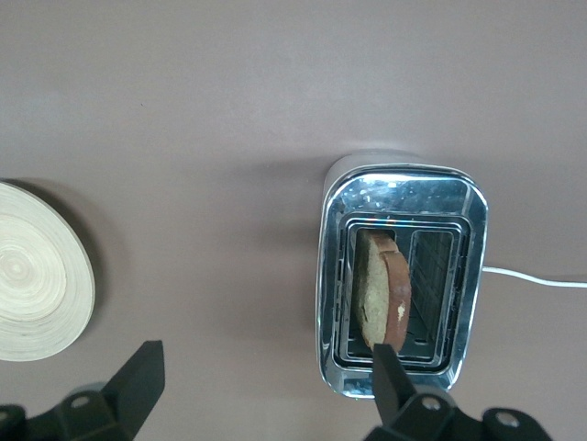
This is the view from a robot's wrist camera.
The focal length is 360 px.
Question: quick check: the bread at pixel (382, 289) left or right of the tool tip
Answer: right

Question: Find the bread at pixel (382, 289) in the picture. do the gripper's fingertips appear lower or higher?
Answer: lower

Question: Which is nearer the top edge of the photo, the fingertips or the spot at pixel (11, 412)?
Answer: the fingertips

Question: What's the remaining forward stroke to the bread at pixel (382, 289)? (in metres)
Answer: 0.142 m

